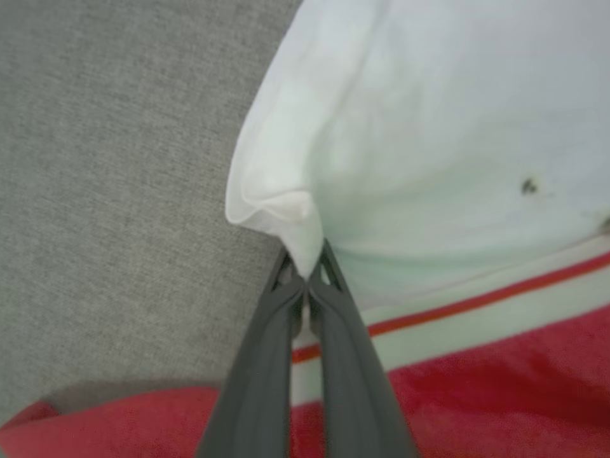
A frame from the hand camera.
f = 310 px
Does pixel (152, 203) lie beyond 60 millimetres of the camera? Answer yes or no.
Yes.
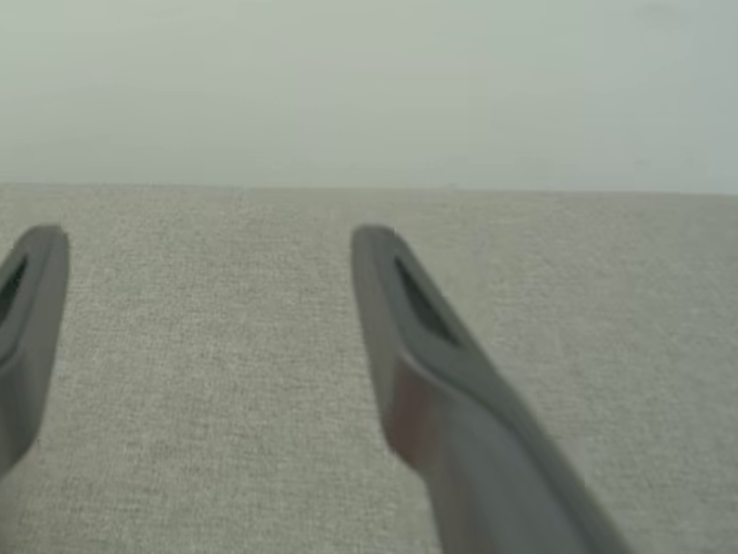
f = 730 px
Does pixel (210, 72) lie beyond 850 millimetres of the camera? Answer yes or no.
No.
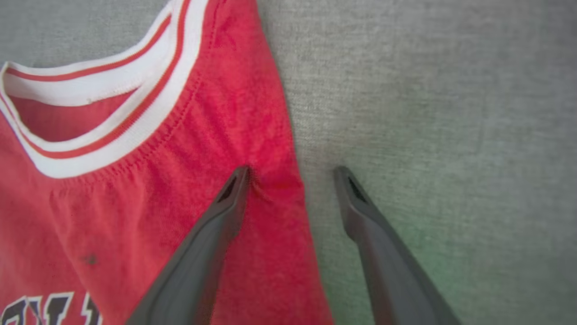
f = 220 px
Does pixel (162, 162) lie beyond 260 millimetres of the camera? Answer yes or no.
No.
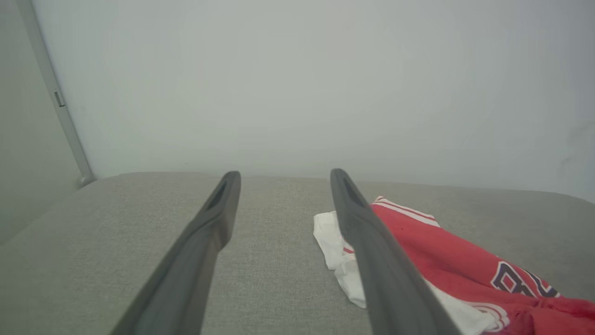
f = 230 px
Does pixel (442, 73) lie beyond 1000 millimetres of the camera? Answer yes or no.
No.
